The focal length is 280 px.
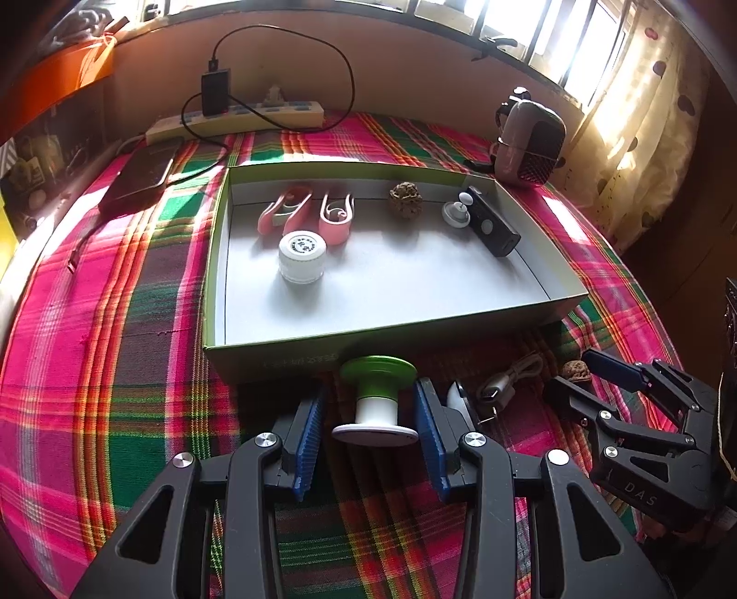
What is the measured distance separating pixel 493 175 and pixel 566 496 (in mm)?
407

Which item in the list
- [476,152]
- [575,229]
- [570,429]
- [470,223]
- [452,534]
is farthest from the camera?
[476,152]

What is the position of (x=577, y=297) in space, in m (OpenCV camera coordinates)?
(0.148, -0.011, 0.161)

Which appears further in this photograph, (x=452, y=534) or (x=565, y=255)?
(x=565, y=255)

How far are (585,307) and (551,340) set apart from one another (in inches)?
3.30

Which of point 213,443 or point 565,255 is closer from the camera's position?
point 213,443

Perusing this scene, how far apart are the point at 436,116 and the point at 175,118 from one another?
469 millimetres

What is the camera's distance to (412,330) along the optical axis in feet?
0.391

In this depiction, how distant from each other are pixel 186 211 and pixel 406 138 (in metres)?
0.323

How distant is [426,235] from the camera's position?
0.211 meters

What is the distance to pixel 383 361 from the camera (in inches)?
4.29

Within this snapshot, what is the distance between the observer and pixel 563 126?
268mm

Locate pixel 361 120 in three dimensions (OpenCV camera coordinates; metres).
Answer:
(-0.011, -0.311, 0.383)

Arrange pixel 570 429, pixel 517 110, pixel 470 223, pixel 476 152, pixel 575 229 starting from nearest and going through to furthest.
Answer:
1. pixel 570 429
2. pixel 470 223
3. pixel 517 110
4. pixel 575 229
5. pixel 476 152

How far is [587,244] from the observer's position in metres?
0.304

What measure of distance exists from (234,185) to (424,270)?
0.496ft

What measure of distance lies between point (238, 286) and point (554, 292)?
0.230 metres

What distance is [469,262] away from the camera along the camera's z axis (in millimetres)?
203

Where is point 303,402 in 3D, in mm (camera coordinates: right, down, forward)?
(-25, 34, 102)

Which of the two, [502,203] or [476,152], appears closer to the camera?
[502,203]

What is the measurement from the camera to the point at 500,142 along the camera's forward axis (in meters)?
0.298

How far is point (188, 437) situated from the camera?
0.328 ft

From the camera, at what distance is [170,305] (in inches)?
5.30
